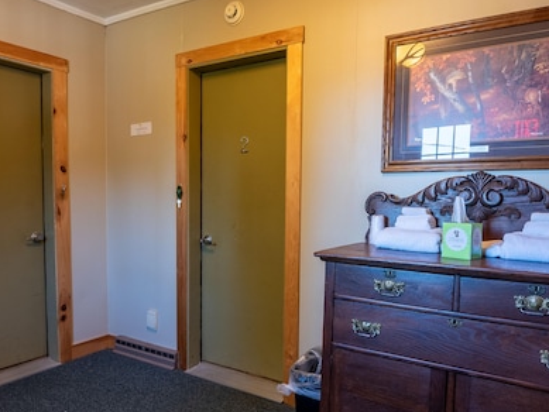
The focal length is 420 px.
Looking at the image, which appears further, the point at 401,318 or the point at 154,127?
the point at 154,127

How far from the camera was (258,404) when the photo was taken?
242 cm

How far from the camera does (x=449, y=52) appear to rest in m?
1.95

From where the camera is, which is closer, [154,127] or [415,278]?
[415,278]

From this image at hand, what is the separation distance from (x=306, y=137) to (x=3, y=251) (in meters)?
2.15

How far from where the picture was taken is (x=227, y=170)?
284 cm

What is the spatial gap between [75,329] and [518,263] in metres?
2.90

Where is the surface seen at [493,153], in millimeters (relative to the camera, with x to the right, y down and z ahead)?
(958, -229, 1851)

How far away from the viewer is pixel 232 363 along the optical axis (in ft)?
9.42

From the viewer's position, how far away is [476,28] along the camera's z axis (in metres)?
1.90

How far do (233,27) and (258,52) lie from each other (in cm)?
26

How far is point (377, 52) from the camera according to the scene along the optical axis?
215cm

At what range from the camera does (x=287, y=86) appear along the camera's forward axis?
2.43 m

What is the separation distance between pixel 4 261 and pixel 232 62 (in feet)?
6.55

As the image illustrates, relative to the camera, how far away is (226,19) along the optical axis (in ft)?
8.69

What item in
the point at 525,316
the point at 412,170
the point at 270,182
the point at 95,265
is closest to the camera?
the point at 525,316

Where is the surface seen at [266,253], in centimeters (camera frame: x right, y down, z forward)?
(-5, 31, 270)

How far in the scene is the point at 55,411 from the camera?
2.31 metres

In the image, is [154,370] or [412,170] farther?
[154,370]

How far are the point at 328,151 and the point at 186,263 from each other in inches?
49.2

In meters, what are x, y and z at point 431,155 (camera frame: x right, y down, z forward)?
(0.74, -0.23, 1.98)

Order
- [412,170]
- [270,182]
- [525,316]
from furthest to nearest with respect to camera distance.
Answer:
1. [270,182]
2. [412,170]
3. [525,316]

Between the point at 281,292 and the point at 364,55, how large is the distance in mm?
1455
